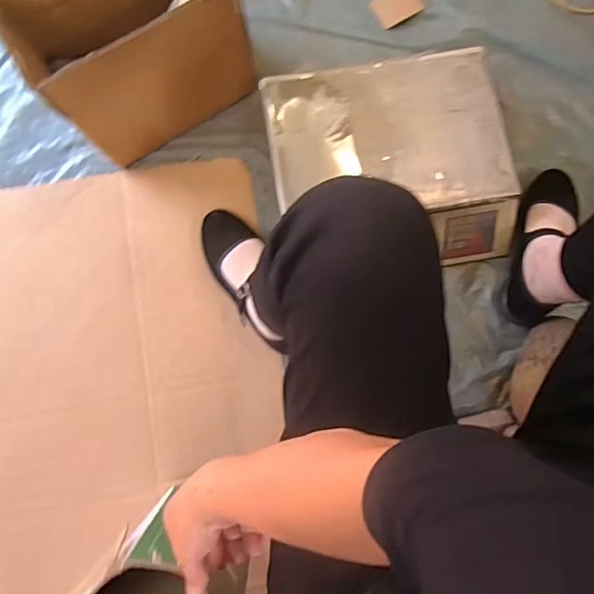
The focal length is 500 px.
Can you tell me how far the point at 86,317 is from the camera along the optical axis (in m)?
0.773

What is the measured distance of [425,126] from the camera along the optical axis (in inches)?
26.87

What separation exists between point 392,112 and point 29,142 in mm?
577

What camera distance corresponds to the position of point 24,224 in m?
0.777

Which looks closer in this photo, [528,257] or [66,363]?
[528,257]

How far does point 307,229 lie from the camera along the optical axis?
340 mm

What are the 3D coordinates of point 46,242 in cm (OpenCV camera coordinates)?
(-38.8, -9.0, 77.4)

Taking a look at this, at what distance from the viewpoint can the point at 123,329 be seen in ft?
2.503

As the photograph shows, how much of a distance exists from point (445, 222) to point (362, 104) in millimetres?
207

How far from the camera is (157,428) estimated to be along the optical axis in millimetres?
747

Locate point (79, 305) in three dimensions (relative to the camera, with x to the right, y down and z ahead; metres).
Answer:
(-0.333, 0.007, 0.773)

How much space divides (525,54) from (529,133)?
152mm

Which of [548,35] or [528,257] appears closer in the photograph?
[528,257]

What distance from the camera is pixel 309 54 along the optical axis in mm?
816

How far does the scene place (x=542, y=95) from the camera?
78.7cm

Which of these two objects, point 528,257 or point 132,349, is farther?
point 132,349

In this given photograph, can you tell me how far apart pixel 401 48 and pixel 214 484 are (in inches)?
28.88

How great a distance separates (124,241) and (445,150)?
499 millimetres

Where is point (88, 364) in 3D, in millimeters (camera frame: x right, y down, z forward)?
(-313, 95, 768)

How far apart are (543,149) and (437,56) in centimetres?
24.2

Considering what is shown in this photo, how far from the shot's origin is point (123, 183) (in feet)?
2.536
